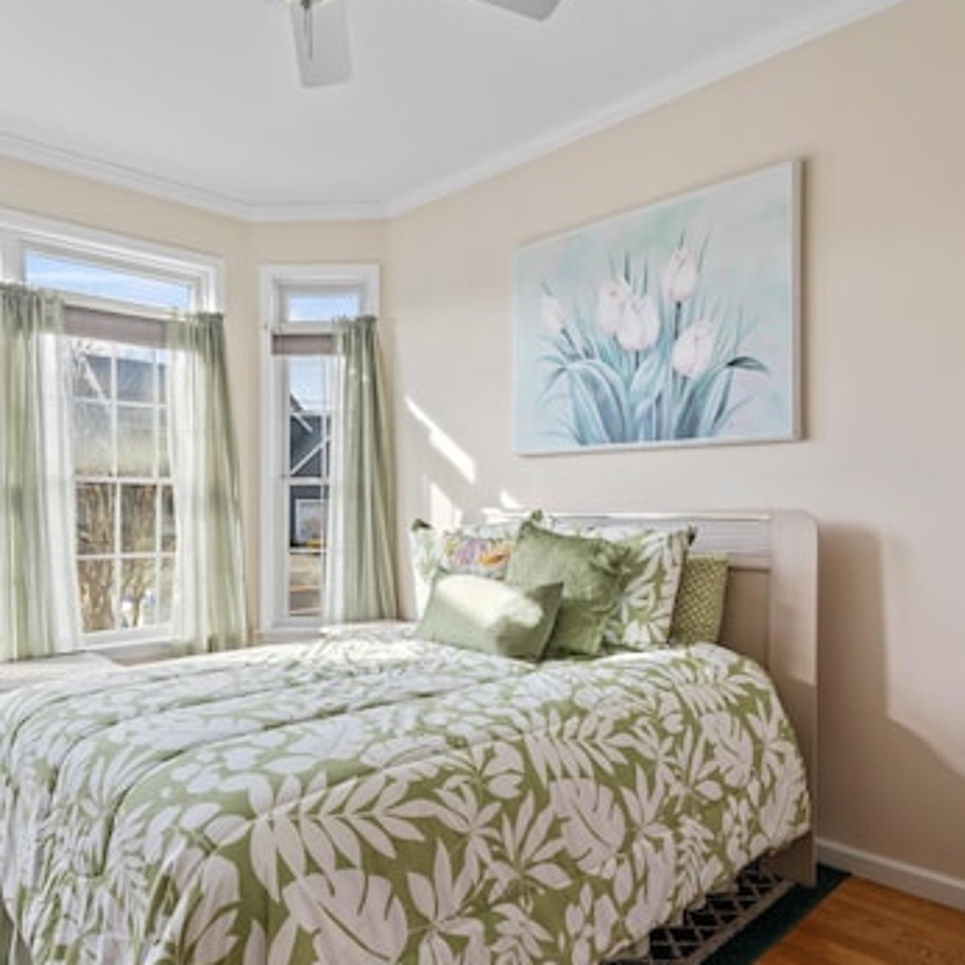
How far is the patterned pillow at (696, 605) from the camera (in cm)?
257.8
